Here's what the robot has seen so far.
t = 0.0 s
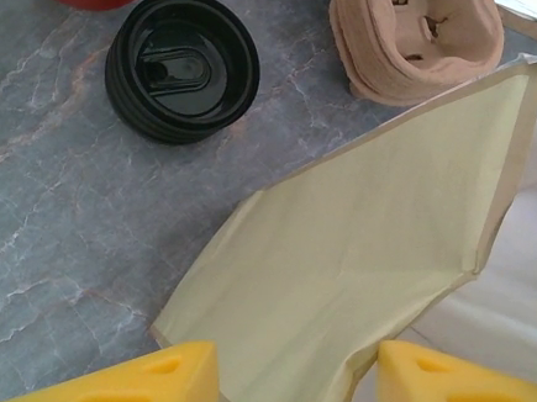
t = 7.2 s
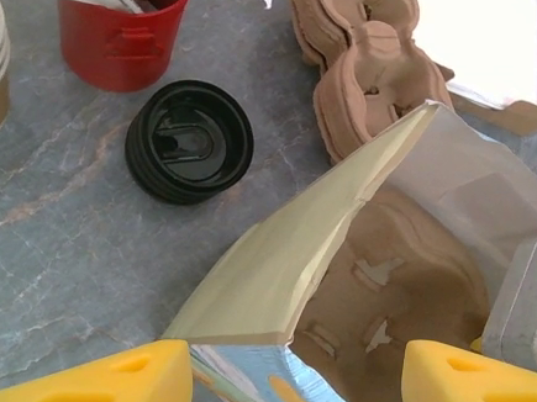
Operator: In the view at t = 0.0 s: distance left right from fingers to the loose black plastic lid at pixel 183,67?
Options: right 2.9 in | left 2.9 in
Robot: left 2.9 in
